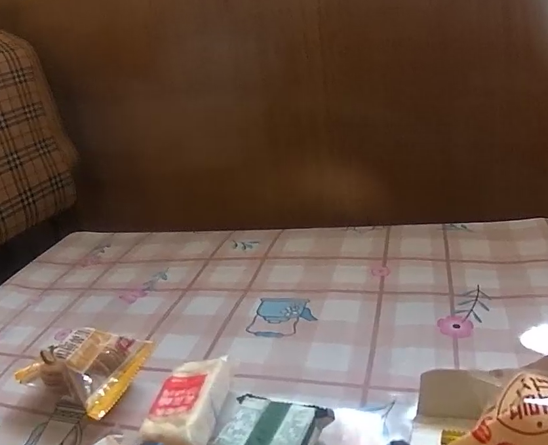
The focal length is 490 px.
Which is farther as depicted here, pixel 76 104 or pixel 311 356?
pixel 76 104

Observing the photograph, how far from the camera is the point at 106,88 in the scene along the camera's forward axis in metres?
1.046

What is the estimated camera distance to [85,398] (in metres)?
0.274

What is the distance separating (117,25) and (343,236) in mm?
786

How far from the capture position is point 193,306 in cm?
42.1

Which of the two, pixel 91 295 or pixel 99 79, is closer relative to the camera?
pixel 91 295

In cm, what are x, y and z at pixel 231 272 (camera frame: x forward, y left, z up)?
(47.1, 4.2, -4.8)

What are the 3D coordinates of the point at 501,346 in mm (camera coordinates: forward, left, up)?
(317, -165, -83)

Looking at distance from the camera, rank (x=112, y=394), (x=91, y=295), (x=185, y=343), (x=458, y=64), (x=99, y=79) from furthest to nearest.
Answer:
1. (x=99, y=79)
2. (x=458, y=64)
3. (x=91, y=295)
4. (x=185, y=343)
5. (x=112, y=394)

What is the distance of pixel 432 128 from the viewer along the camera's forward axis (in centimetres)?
88.5

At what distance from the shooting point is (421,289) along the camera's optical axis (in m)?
0.397

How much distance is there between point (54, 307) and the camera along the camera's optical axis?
454mm

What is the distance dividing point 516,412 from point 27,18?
126.3 cm

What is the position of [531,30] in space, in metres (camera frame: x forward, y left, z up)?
(0.769, -0.464, 0.384)

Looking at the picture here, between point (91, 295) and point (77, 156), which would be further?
point (77, 156)

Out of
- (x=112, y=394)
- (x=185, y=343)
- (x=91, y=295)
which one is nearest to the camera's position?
(x=112, y=394)

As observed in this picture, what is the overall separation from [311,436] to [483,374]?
10.7cm

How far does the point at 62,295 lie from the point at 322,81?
645 millimetres

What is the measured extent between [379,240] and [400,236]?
2.4 centimetres

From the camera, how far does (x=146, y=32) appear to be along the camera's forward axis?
98.1cm

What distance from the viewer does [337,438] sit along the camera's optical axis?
0.841ft

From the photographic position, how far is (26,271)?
0.552 meters

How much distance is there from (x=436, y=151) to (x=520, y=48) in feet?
0.878
